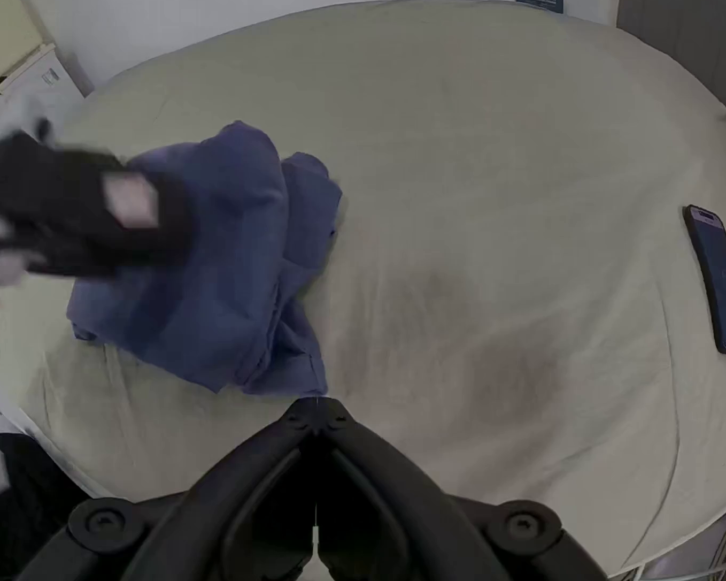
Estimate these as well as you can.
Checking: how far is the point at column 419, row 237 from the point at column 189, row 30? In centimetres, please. 124.3 centimetres
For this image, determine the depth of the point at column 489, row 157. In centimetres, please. 23.5 centimetres
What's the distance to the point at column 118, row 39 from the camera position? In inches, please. 26.1 inches
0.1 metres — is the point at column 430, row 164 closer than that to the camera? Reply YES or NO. NO
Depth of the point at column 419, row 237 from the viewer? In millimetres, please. 206 millimetres
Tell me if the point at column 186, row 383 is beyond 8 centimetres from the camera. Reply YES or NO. YES
